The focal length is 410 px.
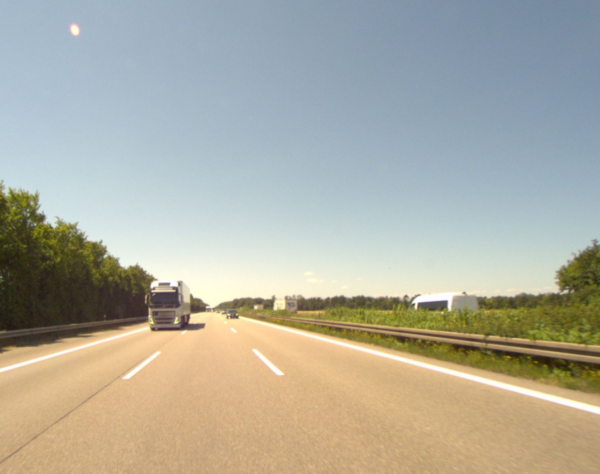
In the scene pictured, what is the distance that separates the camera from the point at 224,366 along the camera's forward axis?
11055 millimetres

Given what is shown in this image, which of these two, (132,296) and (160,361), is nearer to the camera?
(160,361)

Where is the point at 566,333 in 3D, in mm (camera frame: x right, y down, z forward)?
(5704, 2270, 10464)

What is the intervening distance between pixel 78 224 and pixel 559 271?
5882cm

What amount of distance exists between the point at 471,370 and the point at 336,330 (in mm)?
12743

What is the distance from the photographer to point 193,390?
25.3 feet

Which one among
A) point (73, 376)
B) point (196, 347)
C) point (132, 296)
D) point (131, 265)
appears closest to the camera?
point (73, 376)

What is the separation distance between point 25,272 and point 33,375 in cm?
1775

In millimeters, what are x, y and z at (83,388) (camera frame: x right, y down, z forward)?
(-4634, 3161, 7688)

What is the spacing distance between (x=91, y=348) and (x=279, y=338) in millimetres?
9338

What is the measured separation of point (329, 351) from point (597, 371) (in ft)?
26.5

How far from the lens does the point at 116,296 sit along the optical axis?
48.2 m

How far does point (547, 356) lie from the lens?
9078 mm

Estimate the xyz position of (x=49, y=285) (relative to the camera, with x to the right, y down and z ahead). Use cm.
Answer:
(-1865, 327, 2734)

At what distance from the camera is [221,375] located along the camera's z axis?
31.1 ft

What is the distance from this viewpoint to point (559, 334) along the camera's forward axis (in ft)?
33.1

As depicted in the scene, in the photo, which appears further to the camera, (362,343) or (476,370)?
(362,343)

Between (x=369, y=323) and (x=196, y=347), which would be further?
(x=369, y=323)

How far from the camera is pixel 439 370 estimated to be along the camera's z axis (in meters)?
10.6

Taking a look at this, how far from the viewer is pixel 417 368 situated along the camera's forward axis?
10833mm

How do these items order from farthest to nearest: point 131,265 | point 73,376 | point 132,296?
point 131,265, point 132,296, point 73,376

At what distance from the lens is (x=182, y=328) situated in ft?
105

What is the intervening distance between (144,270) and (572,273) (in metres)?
59.9
